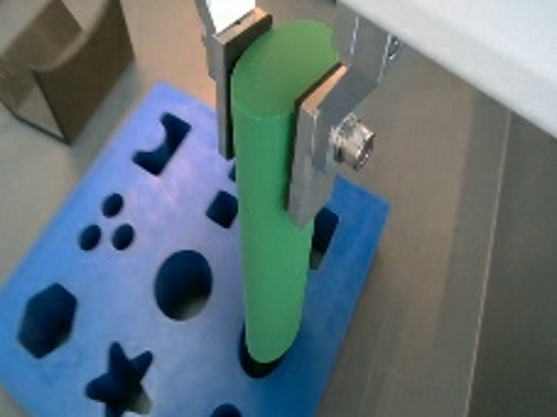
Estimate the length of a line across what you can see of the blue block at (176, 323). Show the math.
True size ≈ 22.5 cm
Edge pixels: (36, 247), (318, 400)
Size in pixels = √((318 − 36)² + (400 − 247)²) = 321 px
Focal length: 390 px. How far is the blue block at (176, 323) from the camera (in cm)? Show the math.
Depth = focal length × true size ÷ size in pixels = 390 × 22.5 ÷ 321 = 27.3 cm
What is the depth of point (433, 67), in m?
0.425
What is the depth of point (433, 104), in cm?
40.3
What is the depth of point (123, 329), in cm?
26.4
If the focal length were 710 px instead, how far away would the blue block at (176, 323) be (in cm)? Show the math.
Depth = focal length × true size ÷ size in pixels = 710 × 22.5 ÷ 321 = 49.8 cm
